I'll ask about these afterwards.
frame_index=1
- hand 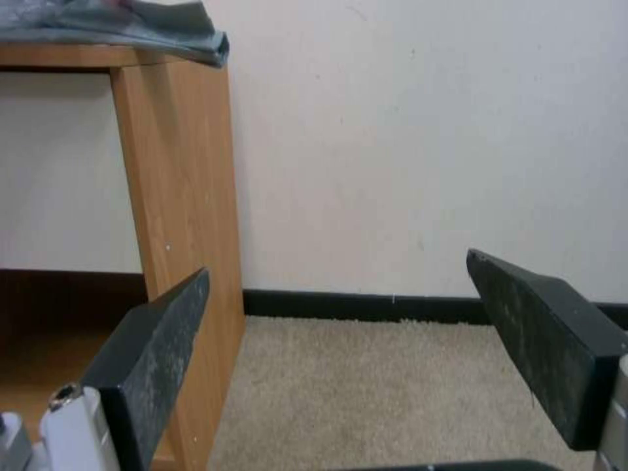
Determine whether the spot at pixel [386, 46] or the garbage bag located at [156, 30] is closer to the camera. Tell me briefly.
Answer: The garbage bag located at [156, 30] is in front.
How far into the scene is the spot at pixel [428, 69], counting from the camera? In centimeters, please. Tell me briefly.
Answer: Its depth is about 62.7 centimeters.
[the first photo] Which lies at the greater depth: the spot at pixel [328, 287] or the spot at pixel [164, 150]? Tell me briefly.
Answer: Probably the spot at pixel [328, 287].
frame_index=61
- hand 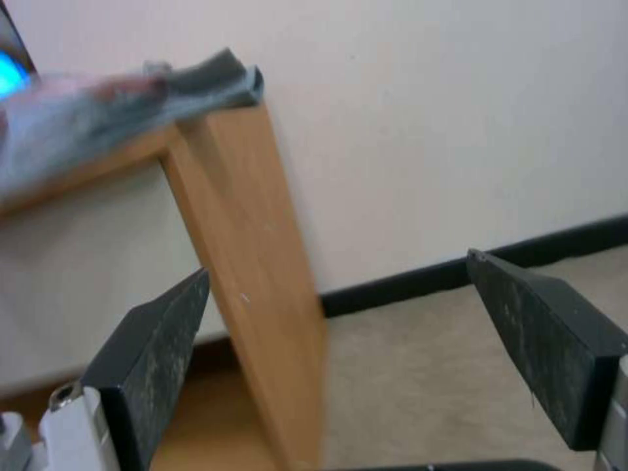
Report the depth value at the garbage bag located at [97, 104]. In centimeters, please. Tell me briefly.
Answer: I'd say 28.0 centimeters.
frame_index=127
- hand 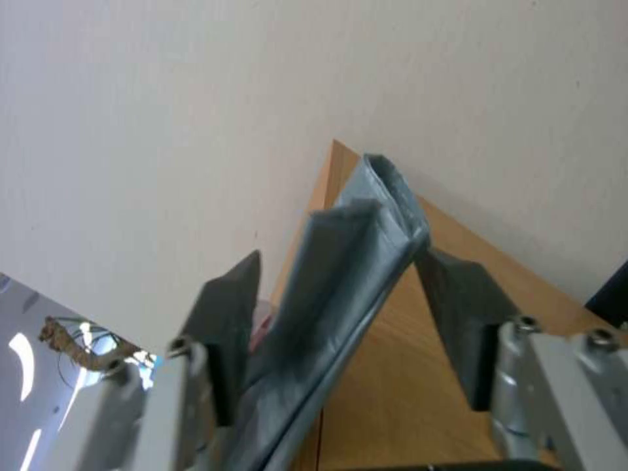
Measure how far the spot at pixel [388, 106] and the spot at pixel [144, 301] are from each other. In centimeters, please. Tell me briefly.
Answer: Estimated: 45.6 centimeters.
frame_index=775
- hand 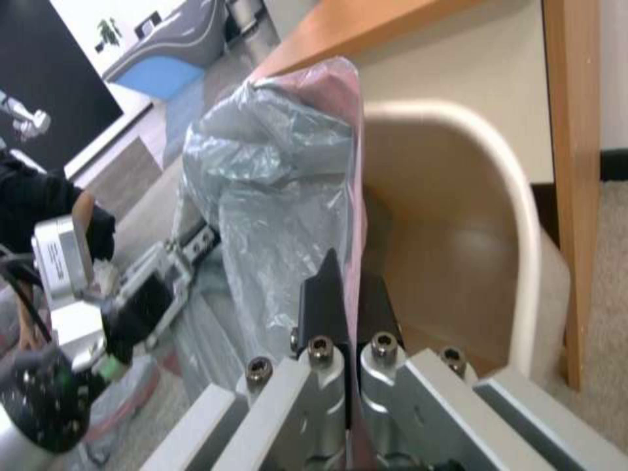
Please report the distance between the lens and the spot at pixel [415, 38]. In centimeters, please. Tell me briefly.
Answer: Depth: 31.6 centimeters.
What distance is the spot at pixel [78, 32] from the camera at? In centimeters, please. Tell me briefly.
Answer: That's 436.0 centimeters.
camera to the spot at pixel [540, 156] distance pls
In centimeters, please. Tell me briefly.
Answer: 32.3 centimeters.
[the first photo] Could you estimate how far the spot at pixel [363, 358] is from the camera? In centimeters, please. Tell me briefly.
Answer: Its depth is about 67.8 centimeters.
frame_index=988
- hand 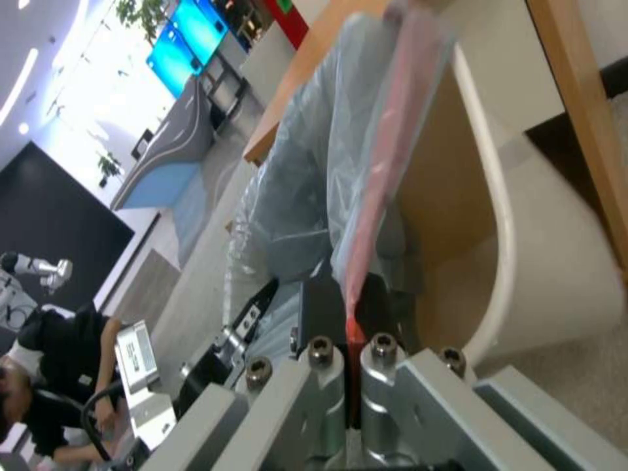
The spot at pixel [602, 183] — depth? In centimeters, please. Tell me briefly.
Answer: Depth: 37.1 centimeters.
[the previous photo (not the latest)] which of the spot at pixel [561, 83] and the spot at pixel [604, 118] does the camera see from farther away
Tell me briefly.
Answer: Probably the spot at pixel [604, 118].
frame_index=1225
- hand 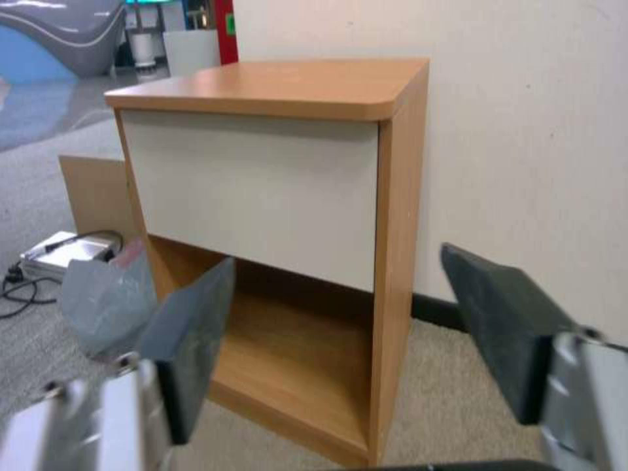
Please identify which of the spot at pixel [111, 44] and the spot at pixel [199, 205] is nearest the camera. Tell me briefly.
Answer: The closer one is the spot at pixel [199, 205].
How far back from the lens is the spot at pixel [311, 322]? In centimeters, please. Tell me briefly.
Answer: Looks like 67.1 centimeters.
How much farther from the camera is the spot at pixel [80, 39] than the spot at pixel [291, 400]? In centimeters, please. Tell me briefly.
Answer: It's 347.4 centimeters farther away.
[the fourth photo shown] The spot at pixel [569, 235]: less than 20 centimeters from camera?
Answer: No.
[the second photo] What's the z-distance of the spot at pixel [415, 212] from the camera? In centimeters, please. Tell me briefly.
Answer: Looks like 68.7 centimeters.
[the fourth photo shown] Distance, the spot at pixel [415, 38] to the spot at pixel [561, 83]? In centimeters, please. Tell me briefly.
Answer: 13.3 centimeters or so.
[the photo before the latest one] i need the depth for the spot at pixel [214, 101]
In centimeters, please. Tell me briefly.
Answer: That's 518.3 centimeters.
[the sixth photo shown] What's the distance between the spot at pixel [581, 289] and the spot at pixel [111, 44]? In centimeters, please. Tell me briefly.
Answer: It comes to 529.5 centimeters.
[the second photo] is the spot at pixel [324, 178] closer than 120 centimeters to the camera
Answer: Yes.
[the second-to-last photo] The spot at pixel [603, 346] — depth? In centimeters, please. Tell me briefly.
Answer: Roughly 43.8 centimeters.
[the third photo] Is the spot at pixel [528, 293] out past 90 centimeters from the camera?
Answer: No.
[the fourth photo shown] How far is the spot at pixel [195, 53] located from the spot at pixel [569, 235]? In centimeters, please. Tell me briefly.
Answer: Approximately 512.8 centimeters.
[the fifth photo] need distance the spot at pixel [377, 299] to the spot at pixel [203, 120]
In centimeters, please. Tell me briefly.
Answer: roughly 535.6 centimeters
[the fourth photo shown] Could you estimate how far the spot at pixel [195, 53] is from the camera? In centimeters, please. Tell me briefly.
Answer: I'd say 461.8 centimeters.
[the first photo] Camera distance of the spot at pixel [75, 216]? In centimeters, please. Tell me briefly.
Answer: It's about 33.4 centimeters away.
